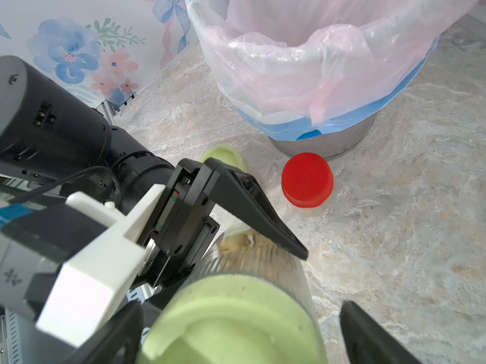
Am I right that the lid located at (307, 173) is wider than 10 centimetres? Write 1 for yes and 0 for no.
0

If I'm looking through this camera, how far away is the lid located at (307, 173)?
~30.1 centimetres.

